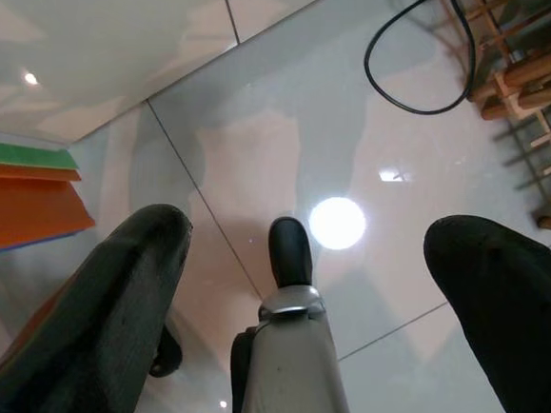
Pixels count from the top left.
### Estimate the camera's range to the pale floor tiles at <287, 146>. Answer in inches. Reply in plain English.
Its depth is about 25.0 in.

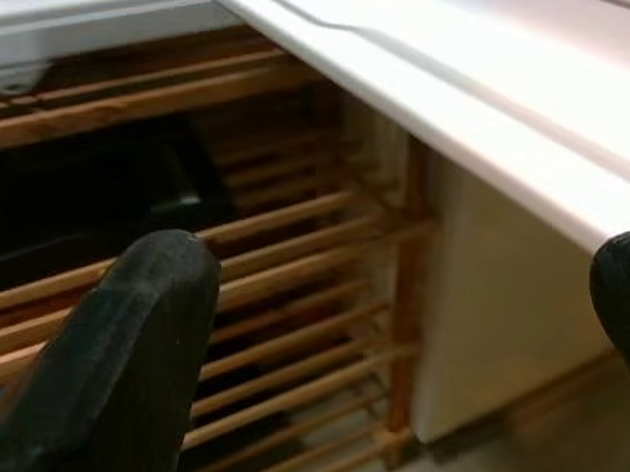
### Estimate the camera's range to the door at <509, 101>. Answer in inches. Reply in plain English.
Its depth is about 8.2 in.

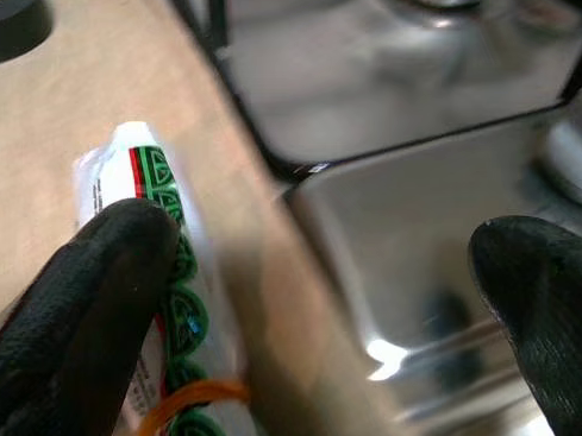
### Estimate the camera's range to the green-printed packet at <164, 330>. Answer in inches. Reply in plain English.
Its depth is about 3.8 in.

